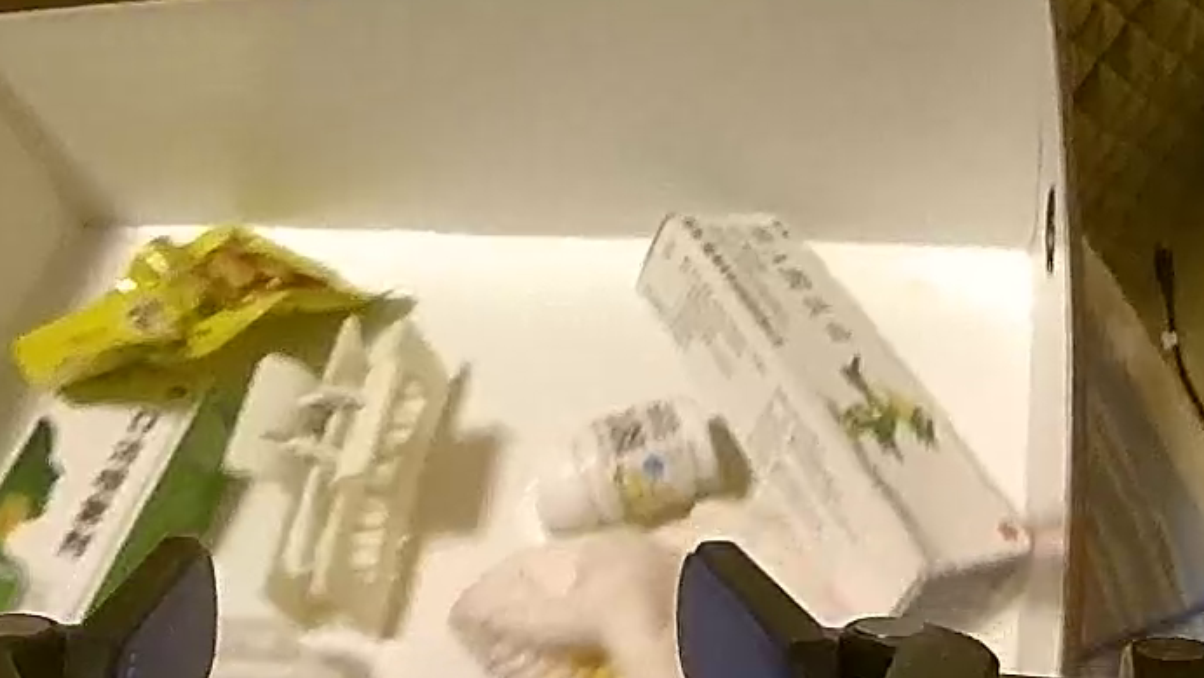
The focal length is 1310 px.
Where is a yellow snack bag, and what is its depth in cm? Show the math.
Position in the image: (189, 312)
Endpoints: (27, 382), (312, 259)
Size in pixels = sqrt((312 - 27)^2 + (382 - 259)^2) = 310 px
Actual size ≈ 9.8 cm
Depth = focal length * actual size / size in pixels = 1310 * 9.8 / 310 = 41.4 cm
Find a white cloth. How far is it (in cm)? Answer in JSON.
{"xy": [591, 635], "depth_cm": 26.8}
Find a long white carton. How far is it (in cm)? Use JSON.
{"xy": [816, 394], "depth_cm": 29.8}
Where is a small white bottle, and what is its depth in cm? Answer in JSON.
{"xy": [633, 461], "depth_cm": 32.0}
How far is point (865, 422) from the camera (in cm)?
29.3
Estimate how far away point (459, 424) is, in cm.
37.4
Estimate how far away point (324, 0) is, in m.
0.355
